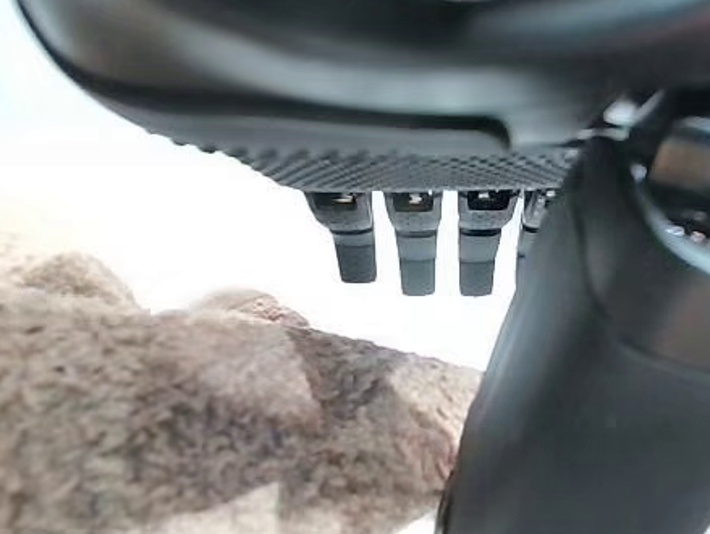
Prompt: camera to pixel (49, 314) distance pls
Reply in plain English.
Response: From the lens, pixel (49, 314) is about 3.2 inches away.

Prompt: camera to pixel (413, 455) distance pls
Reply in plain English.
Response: From the lens, pixel (413, 455) is about 3.4 inches away.

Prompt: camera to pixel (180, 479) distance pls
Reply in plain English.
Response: From the lens, pixel (180, 479) is about 3.1 inches away.

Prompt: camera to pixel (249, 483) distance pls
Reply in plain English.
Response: From the lens, pixel (249, 483) is about 3.3 inches away.

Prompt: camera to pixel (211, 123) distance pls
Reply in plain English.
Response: From the lens, pixel (211, 123) is about 2.7 inches away.

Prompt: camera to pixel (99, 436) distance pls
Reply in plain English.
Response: From the lens, pixel (99, 436) is about 3.1 inches away.

